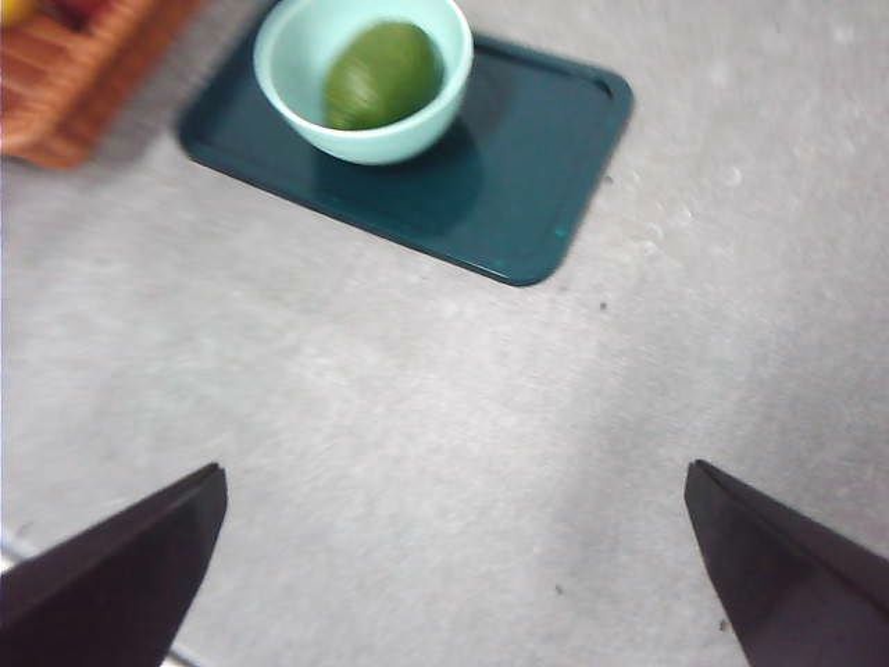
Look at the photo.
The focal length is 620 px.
Which way is the avocado from the fingertips, left or right, and how far in cm?
4.2 centimeters to the left
How far ahead of the fingertips is the avocado, measured along the gripper's pointing direction in cm?
27.6 centimeters
In this wrist-cam shot, should you move up or down to point straight at the bowl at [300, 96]?
up
For the bowl, what's the left/right correction for the gripper in cm?
9.1 centimeters to the left
Would the gripper still be short of the bowl after advancing 12 centimeters in the direction it points?
yes
